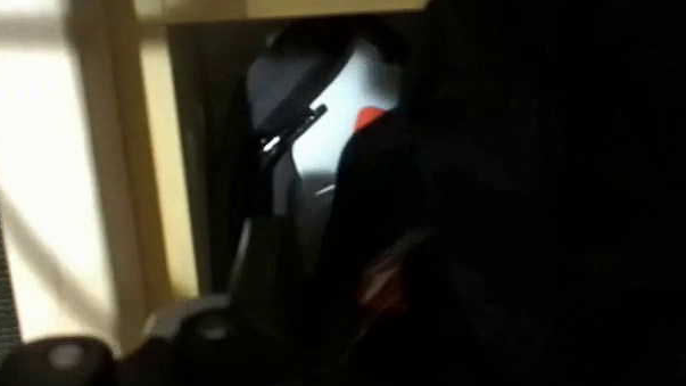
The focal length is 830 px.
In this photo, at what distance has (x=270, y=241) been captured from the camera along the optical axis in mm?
145

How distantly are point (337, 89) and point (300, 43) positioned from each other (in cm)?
2.6

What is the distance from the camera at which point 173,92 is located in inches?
7.14

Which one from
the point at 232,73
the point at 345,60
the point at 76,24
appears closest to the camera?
the point at 76,24

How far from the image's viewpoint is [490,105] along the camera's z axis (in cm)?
17.6

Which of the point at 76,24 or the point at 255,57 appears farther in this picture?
the point at 255,57

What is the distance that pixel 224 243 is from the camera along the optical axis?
23.5 cm

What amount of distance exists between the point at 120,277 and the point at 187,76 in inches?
1.98

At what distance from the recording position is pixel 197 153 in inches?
8.04

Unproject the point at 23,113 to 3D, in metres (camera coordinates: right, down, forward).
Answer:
(-0.058, -0.015, 0.153)

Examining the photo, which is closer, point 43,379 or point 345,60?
point 43,379

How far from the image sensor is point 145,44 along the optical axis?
0.581 ft

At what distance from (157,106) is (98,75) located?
0.075ft

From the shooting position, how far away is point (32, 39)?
149 mm

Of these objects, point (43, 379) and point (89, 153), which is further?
point (89, 153)

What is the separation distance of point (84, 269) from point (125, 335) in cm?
1.8

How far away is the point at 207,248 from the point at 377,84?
85mm

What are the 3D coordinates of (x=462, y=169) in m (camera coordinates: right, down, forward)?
(0.027, -0.005, 0.186)

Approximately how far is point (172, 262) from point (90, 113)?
4.7cm

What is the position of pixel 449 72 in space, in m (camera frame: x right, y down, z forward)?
(0.023, -0.026, 0.178)

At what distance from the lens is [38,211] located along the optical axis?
0.158 metres

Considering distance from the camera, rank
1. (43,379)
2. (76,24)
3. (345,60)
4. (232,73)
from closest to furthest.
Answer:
(43,379) → (76,24) → (232,73) → (345,60)

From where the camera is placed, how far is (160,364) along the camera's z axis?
0.115 m
